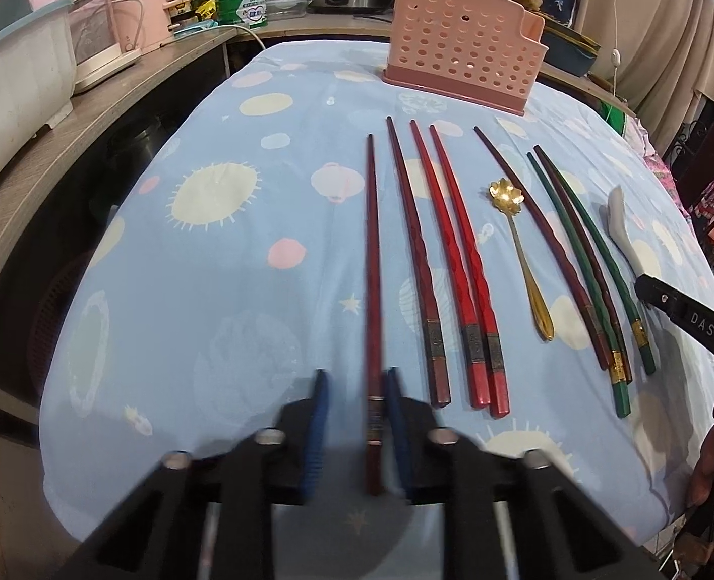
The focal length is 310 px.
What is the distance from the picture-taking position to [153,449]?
0.100 m

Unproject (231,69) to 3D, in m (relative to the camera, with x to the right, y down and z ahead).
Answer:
(-0.297, -0.528, 0.557)

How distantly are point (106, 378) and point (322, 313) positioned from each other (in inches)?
4.65

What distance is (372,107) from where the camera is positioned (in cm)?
25.7

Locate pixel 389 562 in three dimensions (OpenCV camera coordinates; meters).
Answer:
(0.012, 0.103, 0.084)

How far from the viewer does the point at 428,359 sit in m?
0.132

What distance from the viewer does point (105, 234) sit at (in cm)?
16.3

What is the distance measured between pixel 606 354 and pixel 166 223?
0.277 m

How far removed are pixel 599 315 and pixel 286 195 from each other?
209 mm

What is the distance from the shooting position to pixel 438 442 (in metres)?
0.076

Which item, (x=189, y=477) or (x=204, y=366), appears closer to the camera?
(x=189, y=477)

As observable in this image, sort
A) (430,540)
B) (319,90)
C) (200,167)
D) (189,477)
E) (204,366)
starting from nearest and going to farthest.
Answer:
(189,477), (430,540), (204,366), (200,167), (319,90)

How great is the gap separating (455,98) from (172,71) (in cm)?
37.1

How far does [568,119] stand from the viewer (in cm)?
34.0

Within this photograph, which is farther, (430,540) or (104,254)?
(104,254)

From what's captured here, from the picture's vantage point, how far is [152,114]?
0.417 meters

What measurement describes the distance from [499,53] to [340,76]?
0.189 meters

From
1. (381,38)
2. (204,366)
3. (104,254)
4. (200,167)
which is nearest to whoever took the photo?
(204,366)

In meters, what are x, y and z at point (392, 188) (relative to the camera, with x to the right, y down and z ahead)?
(0.023, -0.066, 0.193)

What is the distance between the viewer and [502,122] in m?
0.274

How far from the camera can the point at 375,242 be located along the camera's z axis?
0.545ft

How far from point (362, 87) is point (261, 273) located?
0.254m
